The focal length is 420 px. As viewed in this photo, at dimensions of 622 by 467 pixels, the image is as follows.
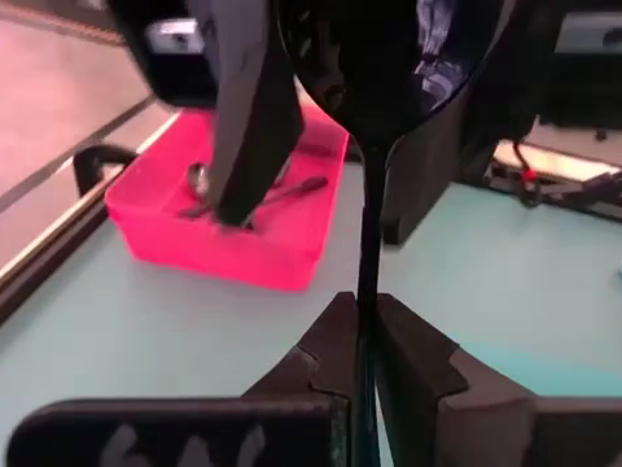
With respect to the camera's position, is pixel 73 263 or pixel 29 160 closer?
pixel 73 263

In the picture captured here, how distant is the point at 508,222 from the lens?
1.619 ft

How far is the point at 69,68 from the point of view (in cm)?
262.1

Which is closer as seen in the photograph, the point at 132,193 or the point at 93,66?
the point at 132,193

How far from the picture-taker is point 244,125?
0.313 ft

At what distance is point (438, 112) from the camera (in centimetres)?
8.6

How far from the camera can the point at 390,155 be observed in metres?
0.087

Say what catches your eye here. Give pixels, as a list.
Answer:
- dark spoon [368,152]

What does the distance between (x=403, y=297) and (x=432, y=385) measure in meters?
0.339

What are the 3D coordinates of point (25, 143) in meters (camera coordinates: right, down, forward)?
(-1.318, -0.416, 1.973)

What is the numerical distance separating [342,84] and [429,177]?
0.028 m

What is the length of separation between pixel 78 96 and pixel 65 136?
1.468ft

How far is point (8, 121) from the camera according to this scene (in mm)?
2097

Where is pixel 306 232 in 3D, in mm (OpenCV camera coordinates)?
(-4, -1, 438)

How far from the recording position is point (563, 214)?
0.516 m

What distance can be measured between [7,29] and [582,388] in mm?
3776

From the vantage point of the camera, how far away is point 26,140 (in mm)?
1983

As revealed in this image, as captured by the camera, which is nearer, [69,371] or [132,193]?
[69,371]
